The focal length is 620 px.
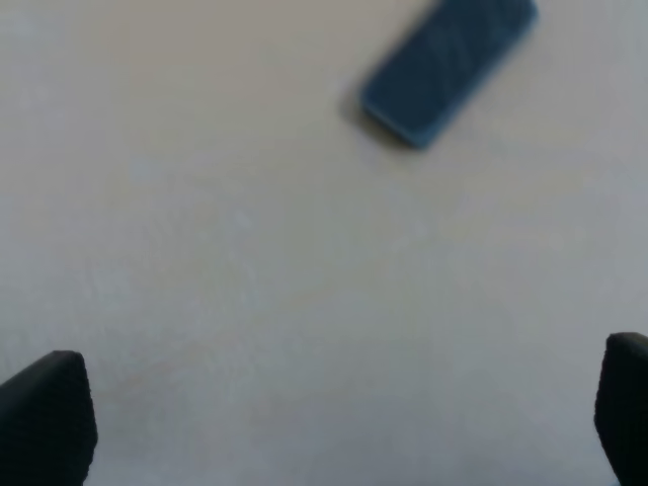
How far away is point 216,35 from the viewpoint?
0.416 m

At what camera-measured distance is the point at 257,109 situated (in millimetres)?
404

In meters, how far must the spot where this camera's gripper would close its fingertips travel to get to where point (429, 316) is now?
0.257

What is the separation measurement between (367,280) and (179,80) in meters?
0.184

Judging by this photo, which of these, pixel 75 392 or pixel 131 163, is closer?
pixel 75 392

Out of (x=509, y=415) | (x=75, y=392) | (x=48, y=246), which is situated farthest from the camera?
(x=48, y=246)

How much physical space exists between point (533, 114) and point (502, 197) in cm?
5.5

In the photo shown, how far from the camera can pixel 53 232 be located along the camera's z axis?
0.410 m

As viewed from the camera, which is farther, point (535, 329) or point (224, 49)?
point (224, 49)

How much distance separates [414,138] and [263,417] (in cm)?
19.2

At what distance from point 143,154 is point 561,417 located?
304 mm

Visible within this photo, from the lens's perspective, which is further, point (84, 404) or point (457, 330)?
point (457, 330)

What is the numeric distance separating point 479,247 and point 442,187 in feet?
0.140

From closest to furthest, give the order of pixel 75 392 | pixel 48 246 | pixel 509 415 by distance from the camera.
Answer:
pixel 75 392, pixel 509 415, pixel 48 246

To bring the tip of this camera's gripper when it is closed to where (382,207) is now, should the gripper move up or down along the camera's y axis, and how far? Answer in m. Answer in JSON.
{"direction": "up", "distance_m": 0.051}

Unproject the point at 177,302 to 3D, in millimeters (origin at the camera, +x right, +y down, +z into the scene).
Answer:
(-95, 37, 392)

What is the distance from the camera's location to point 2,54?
43.5 centimetres

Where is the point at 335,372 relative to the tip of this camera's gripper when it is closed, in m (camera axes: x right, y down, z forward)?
(0.002, 0.049, 0.253)

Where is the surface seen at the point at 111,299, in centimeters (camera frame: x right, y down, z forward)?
(-13.8, 3.5, 39.8)

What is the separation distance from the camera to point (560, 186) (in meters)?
0.370

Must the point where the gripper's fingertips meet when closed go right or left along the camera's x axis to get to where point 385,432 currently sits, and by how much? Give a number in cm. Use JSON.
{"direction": "right", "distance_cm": 3.1}

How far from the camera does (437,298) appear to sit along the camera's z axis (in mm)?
370

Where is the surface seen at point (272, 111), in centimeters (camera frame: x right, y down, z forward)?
(-3.5, -8.6, 40.2)

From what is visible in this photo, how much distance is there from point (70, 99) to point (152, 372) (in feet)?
0.631

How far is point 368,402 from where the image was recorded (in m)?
0.368

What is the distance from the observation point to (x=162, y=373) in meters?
0.388

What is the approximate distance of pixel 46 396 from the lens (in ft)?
0.336
